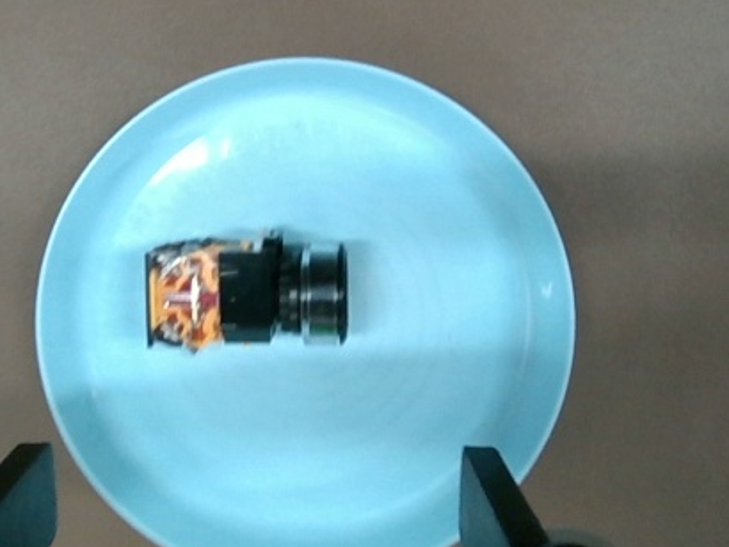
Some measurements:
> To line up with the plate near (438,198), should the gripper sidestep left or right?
Right
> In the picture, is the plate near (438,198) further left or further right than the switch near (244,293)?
Right
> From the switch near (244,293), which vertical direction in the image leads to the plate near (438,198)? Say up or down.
Up
